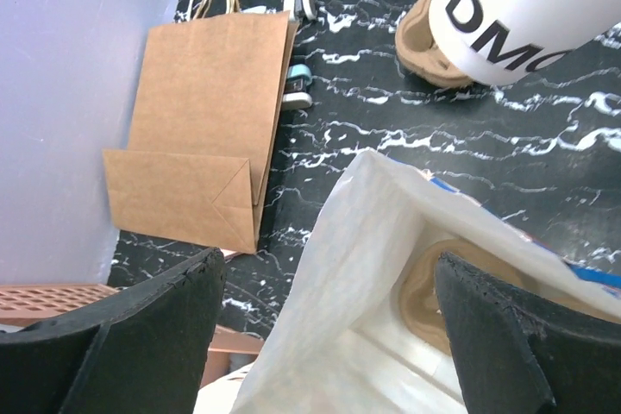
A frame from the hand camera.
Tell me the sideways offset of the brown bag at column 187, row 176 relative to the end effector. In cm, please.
left by 18.0 cm
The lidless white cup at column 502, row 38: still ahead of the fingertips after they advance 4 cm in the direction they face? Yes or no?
yes
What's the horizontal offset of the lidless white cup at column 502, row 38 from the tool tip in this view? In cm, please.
right by 6.9 cm
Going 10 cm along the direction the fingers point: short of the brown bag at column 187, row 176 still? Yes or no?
yes
